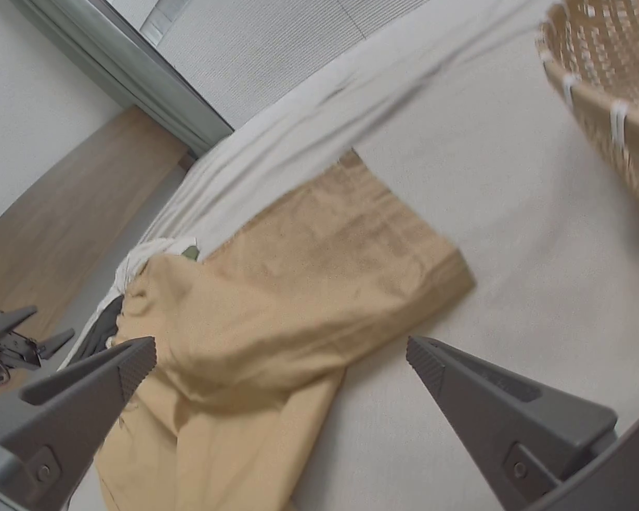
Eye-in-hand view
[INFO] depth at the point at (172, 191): 119.4 centimeters.
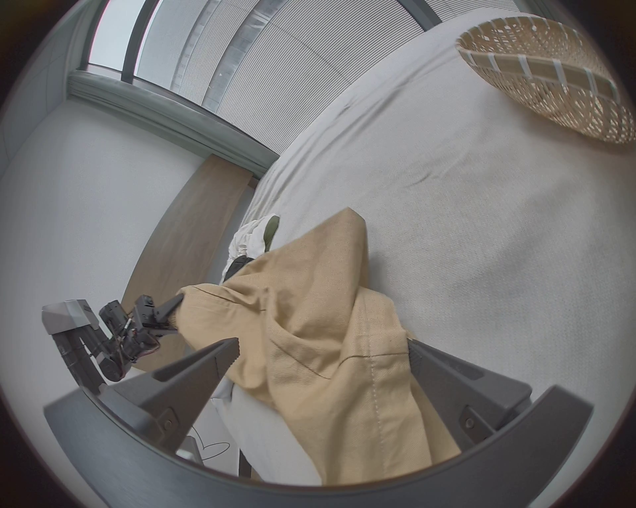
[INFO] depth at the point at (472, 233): 10.8 centimeters.
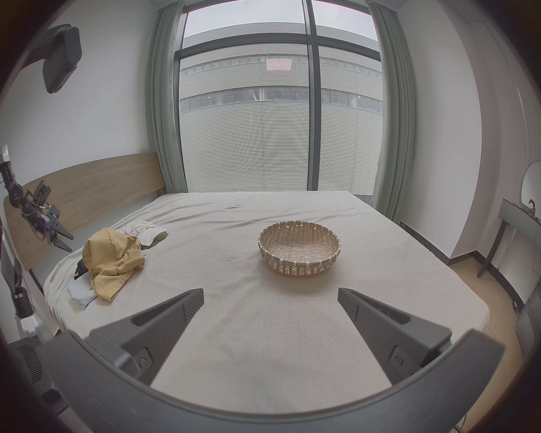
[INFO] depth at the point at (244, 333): 26.9 centimeters.
